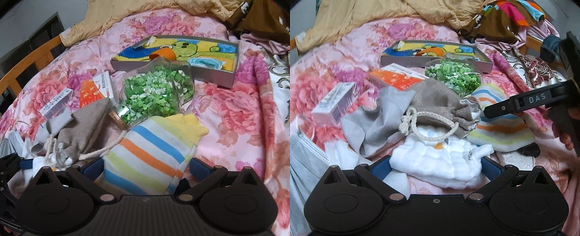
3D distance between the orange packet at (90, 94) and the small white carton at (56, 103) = 12.5 cm
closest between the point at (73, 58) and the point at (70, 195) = the point at (70, 195)
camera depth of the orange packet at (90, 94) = 27.2 cm
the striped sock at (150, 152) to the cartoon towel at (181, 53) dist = 37.0 cm
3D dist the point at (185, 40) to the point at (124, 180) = 51.3 cm
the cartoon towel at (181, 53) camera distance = 38.6 cm
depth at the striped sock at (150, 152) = 16.0 cm
